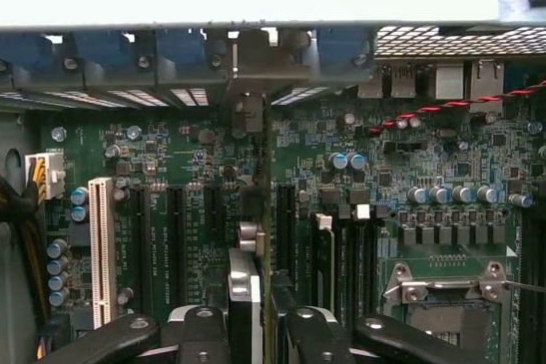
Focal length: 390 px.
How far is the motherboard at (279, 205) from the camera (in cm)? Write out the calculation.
Real size ≈ 26.4 cm
Opposite edges: (66, 190), (522, 224)
Size in the image = √((522 - 66)² + (224 - 190)²) = 457 px
Distance from the camera = focal length · real size / size in the image = 390 · 26.4 / 457 = 22.5 cm
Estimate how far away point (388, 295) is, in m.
0.226
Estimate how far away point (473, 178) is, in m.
0.225
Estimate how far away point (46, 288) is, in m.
0.217
